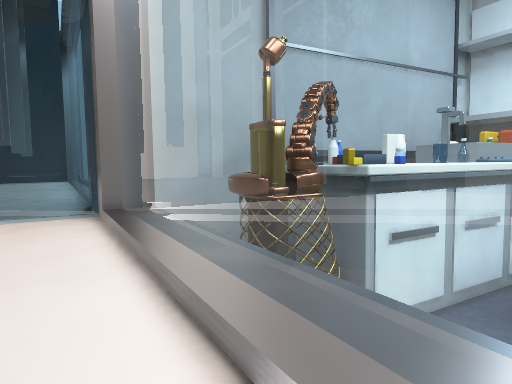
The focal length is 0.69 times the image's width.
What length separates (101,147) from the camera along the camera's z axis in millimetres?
540

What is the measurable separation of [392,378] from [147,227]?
0.320 m

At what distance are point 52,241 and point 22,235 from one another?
0.226 feet

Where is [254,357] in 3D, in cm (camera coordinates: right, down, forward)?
(-0.1, 6.1, 13.2)

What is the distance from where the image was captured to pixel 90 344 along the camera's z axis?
0.164 metres

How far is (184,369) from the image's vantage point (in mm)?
143

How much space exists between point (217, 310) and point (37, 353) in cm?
8.1

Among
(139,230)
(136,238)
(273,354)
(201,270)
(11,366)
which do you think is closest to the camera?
(273,354)

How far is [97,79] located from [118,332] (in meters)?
0.460

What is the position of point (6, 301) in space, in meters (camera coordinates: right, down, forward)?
(-0.153, 0.067, 0.219)

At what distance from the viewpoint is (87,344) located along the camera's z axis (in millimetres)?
164

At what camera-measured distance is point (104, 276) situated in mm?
265

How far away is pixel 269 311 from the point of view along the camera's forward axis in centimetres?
16.2

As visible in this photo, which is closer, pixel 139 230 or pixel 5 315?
pixel 5 315

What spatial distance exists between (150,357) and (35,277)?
6.48 inches

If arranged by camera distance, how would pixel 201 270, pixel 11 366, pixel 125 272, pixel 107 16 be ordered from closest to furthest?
pixel 11 366 → pixel 201 270 → pixel 125 272 → pixel 107 16

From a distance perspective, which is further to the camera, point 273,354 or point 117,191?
point 117,191

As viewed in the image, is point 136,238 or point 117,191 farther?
point 117,191

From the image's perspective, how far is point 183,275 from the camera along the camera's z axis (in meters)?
0.216

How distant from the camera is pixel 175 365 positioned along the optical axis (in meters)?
0.146

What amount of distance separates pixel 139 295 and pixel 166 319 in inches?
1.74

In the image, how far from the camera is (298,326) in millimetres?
146

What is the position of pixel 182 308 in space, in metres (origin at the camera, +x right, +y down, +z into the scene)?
(-0.042, 0.067, 0.204)
